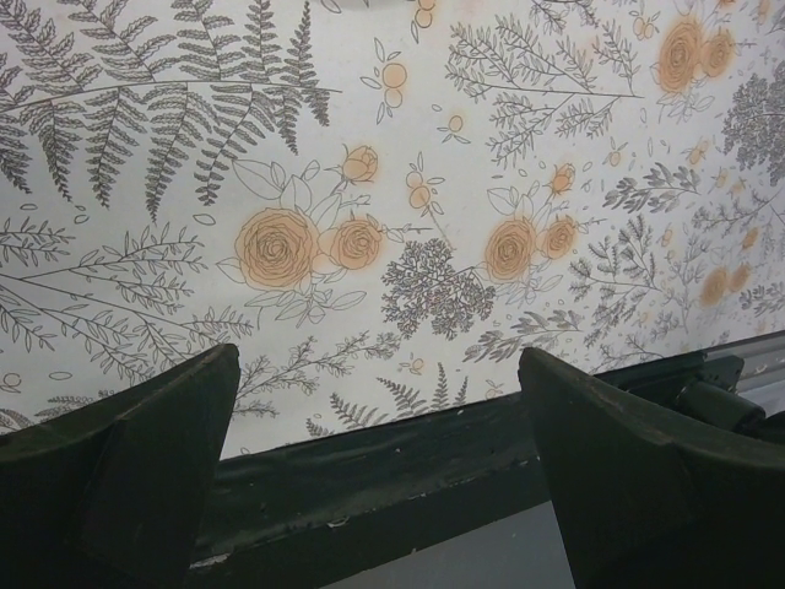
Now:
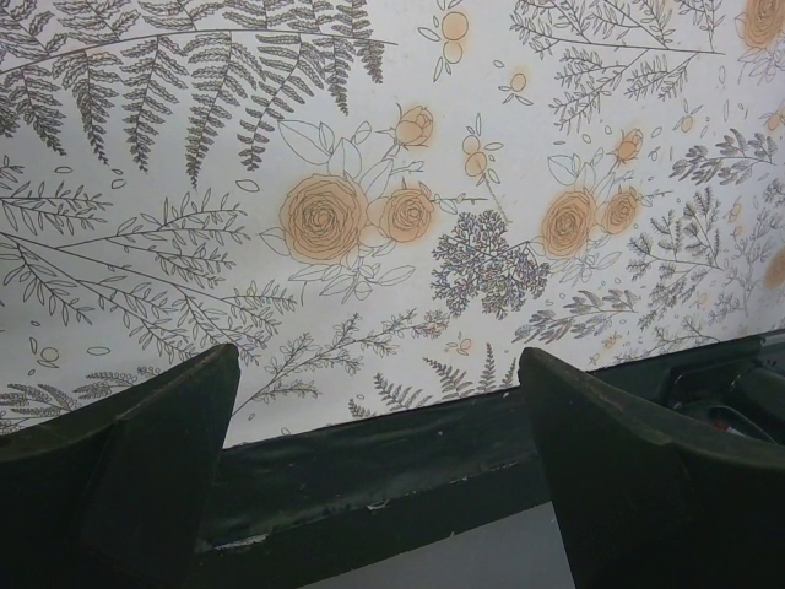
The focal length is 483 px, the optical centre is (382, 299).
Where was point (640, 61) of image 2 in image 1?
[568, 104]
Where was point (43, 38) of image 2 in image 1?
[12, 90]
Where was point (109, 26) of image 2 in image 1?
[74, 79]
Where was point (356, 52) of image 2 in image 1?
[303, 99]
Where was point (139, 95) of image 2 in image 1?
[101, 139]
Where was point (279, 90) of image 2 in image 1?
[232, 133]
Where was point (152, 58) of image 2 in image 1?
[114, 106]
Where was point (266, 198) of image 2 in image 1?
[222, 230]
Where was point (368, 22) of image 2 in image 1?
[314, 73]
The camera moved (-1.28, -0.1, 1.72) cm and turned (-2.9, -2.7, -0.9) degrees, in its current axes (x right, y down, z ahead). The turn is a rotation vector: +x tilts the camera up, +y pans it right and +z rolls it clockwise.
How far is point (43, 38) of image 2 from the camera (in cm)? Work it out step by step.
Same point in image 1: (12, 90)
Lens distortion: small
Without the rotation = (12, 90) rotated by (2.9, 2.7, 0.9) degrees = (42, 62)
Disparity in y = 62 - 38 = 24 px
Pixels from centre = 62 - 299 = -237 px
Depth = (focal length * move down - pixels from centre * move ahead) / disparity = (483 * (-0.1) - (-237) * 1.72) / 24 = (-48.3 - (-407.64)) / 24 = 359.34 / 24 = 15.0 cm
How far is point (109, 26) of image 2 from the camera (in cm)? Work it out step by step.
Same point in image 1: (74, 79)
Lens distortion: small
Without the rotation = (74, 79) rotated by (2.9, 2.7, 0.9) degrees = (102, 51)
Disparity in y = 51 - 26 = 25 px
Pixels from centre = 51 - 299 = -248 px
Depth = (focal length * move down - pixels from centre * move ahead) / disparity = (483 * (-0.1) - (-248) * 1.72) / 25 = (-48.3 - (-426.56)) / 25 = 378.26 / 25 = 15.1 cm
